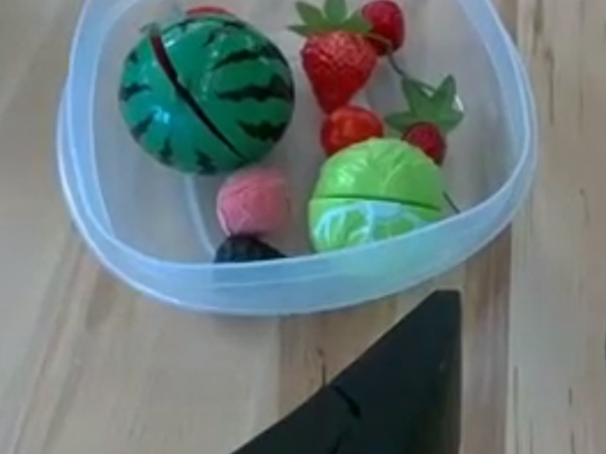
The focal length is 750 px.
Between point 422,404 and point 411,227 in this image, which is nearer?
point 422,404

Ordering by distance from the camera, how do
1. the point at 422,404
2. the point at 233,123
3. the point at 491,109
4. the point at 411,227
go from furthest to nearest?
the point at 491,109 > the point at 233,123 > the point at 411,227 > the point at 422,404

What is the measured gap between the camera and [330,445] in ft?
0.212

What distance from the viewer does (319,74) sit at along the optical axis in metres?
0.310

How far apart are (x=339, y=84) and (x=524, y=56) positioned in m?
0.099

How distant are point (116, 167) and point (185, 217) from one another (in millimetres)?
41

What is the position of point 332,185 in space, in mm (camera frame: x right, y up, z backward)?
(12, 15, -277)

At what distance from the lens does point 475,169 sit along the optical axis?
0.312 meters

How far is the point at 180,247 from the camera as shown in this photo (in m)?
0.307

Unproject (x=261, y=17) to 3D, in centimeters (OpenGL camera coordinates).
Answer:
(-1.9, 10.1, -37.1)

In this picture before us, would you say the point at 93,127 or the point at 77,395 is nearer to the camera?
the point at 77,395

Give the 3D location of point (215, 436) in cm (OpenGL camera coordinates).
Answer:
(-2.8, -7.2, -27.2)

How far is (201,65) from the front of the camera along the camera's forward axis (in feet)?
0.952

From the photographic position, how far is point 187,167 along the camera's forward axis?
302 mm

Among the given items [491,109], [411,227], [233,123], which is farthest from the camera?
[491,109]

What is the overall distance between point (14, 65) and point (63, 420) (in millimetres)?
169

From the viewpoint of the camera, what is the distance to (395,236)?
0.836 ft

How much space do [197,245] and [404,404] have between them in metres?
0.241

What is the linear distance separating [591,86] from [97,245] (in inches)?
8.74

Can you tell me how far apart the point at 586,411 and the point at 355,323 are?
91 mm

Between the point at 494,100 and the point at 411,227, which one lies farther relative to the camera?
the point at 494,100

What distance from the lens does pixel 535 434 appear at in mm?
256

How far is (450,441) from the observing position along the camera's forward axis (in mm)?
89
